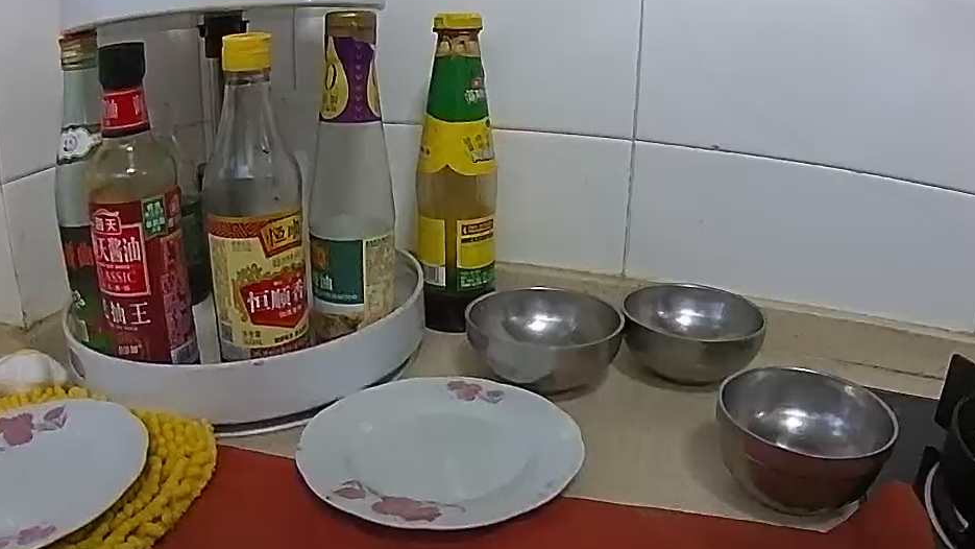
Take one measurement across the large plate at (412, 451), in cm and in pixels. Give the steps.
Physical size: about 17.2 cm
Edge pixels: (296, 454), (584, 454)
Size in pixels = 584 - 296 = 288 px
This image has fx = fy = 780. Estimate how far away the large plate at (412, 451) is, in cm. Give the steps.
Distance from the camera = focal length * physical size / size in pixels = 780 * 17.2 / 288 = 46.6 cm
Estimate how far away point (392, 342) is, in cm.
53.9
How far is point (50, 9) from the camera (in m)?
0.48
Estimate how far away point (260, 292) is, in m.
0.45
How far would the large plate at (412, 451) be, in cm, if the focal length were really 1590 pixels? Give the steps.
Distance from the camera = focal length * physical size / size in pixels = 1590 * 17.2 / 288 = 95.0 cm
